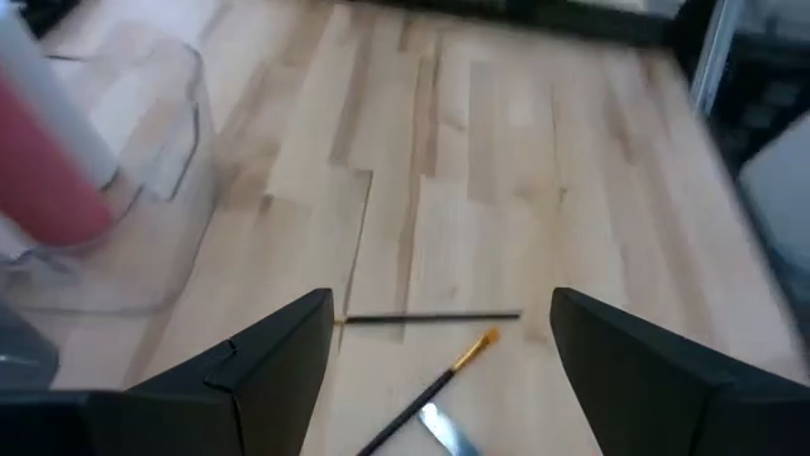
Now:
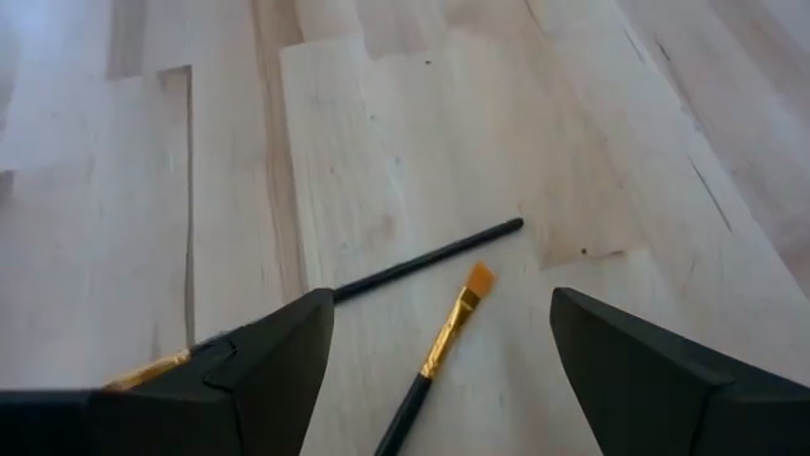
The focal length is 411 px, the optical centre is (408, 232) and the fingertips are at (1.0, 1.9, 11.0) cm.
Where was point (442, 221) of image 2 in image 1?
[481, 298]
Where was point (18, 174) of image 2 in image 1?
[275, 198]
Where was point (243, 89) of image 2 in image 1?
[397, 194]
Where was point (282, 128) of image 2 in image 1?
[413, 223]
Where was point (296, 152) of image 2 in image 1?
[417, 239]
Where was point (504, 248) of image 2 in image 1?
[506, 326]
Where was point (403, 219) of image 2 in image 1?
[461, 292]
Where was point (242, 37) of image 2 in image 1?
[403, 163]
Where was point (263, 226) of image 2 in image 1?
[392, 272]
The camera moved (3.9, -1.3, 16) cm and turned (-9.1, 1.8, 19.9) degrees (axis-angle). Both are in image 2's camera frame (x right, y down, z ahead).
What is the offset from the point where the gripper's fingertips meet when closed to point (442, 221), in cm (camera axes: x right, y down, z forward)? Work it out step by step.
Match in image 1: (481, 298)
Lens distortion: small
Without the rotation = (481, 298) rotated by (9.1, -1.8, -19.9) degrees = (474, 207)
Disparity in x = 474 − 442 = 32 px
Pixels from centre = 474 − 408 = 66 px
Depth = (focal length × move right − pixels from centre × move ahead) ÷ disparity = (411 × 3.9 − 66 × 16) ÷ 32 = (1602.9 − 1056) ÷ 32 = 546.9 ÷ 32 = 17.1 cm
Right of the camera = (x − centre x) × depth ÷ focal length = (442 − 408) × 17.1 ÷ 411 = 1.4 cm
Down from the camera = (y − centre y) × depth ÷ focal length = (221 − 232) × 17.1 ÷ 411 = -0.5 cm
From the fingertips = (right, down, depth) − fingertips = (1.4, -0.5, 17.1) − (1.0, 1.9, 11.0) = (0.4, -2.4, 6.1) cm
Would the fingertips close on that exact spot? no
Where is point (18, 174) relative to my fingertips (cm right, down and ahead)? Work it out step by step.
Match in image 1: (275, 198)
Lens distortion: small
Without the rotation = (275, 198) rotated by (9.1, -1.8, -19.9) degrees = (243, 183)
Disparity in x = 243 − 18 = 225 px
Pixels from centre = 243 − 408 = -165 px
Depth = (focal length × move right − pixels from centre × move ahead) ÷ disparity = (411 × 3.9 − (-165) × 16) ÷ 225 = (1602.9 − (-2640)) ÷ 225 = 4242.9 ÷ 225 = 18.9 cm
Right of the camera ≈ -18.2 cm
Down from the camera ≈ -2.7 cm
From the fingertips = (right, down, depth) − fingertips = (-18.2, -2.7, 18.9) − (1.0, 1.9, 11.0) = (-19.2, -4.6, 7.9) cm
Would the fingertips close on that exact spot? no
